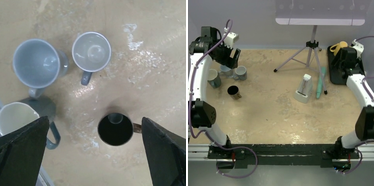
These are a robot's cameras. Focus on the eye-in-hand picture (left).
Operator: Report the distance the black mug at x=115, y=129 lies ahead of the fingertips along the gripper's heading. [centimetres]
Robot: Approximately 10.3 centimeters
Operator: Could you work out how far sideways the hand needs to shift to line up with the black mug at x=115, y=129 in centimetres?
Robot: 3.3 centimeters right
